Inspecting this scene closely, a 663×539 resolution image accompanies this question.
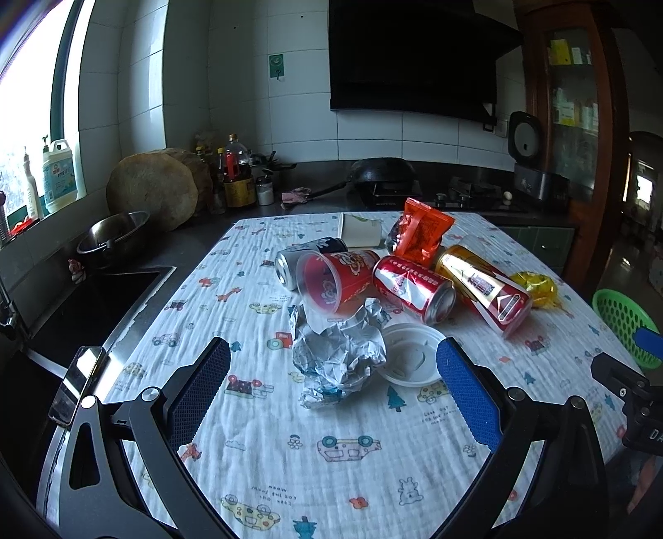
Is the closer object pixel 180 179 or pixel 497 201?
pixel 180 179

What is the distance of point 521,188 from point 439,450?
1.307 meters

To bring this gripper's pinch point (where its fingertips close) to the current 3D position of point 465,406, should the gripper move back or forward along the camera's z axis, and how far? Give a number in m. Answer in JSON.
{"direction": "back", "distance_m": 0.053}

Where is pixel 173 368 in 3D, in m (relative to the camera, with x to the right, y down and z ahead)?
(-0.203, 0.127, 0.260)

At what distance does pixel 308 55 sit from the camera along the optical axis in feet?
2.976

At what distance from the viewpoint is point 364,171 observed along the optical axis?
3.181 ft

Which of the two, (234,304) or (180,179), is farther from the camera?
(180,179)

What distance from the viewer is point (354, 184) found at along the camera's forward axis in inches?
45.13

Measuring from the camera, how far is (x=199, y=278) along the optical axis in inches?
17.93

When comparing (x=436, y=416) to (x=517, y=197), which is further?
(x=517, y=197)

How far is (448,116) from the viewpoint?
1.070m

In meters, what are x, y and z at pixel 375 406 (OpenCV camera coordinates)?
(0.041, 0.136, 0.222)

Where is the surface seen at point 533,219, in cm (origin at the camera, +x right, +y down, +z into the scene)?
(82.6, -20.1, 80.4)

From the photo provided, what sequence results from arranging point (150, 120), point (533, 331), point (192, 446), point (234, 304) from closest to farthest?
point (192, 446), point (533, 331), point (234, 304), point (150, 120)

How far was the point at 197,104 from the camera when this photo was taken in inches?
34.68

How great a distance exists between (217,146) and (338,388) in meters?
1.233

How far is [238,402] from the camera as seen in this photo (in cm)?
22.7

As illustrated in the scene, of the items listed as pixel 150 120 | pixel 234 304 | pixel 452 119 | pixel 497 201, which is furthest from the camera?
pixel 452 119

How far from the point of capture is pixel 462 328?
1.010ft

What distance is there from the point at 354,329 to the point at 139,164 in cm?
84.6

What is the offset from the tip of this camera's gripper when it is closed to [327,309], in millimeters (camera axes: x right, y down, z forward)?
(-9, 24, 229)

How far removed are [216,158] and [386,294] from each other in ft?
3.062

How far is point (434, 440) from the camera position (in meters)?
0.180

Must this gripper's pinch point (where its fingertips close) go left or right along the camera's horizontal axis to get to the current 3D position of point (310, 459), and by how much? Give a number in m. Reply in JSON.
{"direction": "left", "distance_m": 0.020}

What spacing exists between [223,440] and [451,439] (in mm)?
212

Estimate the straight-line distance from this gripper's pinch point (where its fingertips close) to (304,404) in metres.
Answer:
0.114

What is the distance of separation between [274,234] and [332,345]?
17.34 inches
